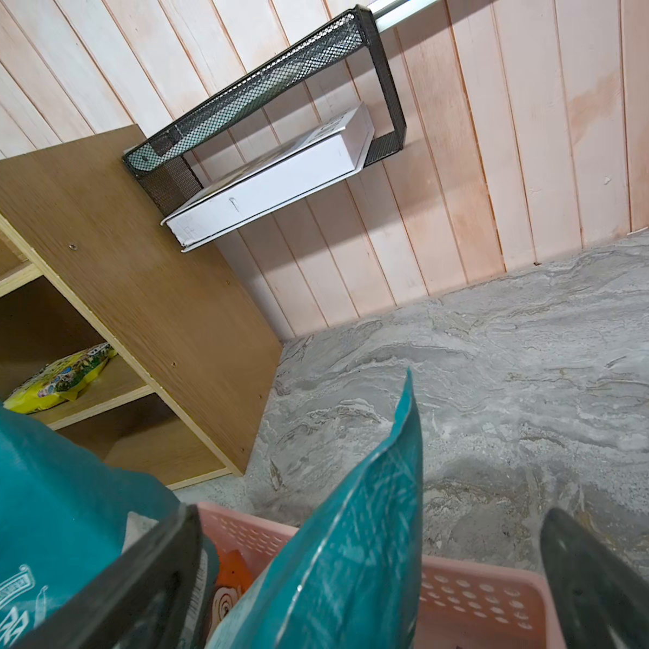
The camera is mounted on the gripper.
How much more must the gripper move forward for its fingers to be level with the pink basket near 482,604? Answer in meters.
0.077
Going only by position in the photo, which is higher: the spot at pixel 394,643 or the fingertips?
the fingertips
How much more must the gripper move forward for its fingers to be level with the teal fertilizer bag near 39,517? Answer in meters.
0.060
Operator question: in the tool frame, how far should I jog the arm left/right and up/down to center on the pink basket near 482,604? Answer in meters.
0.075 to the right and 0.181 down
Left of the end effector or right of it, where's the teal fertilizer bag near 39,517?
left
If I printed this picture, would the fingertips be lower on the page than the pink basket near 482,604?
no
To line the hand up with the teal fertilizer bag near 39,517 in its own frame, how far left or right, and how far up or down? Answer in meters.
0.170 to the left and 0.079 down
